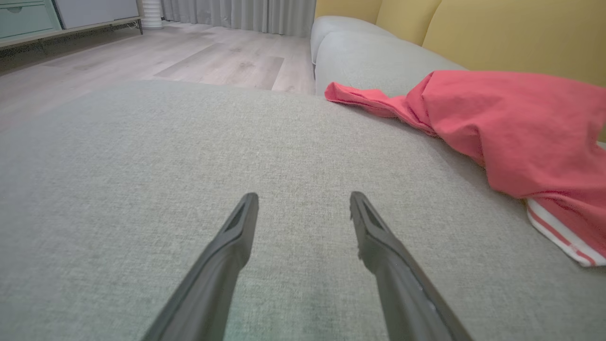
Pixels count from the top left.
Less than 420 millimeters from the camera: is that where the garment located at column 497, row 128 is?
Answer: yes
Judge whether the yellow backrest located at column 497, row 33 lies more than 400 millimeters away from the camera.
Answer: yes
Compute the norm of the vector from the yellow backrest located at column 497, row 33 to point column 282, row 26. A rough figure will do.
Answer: ~2963 millimeters
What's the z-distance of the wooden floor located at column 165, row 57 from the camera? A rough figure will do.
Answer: ~1722 millimeters
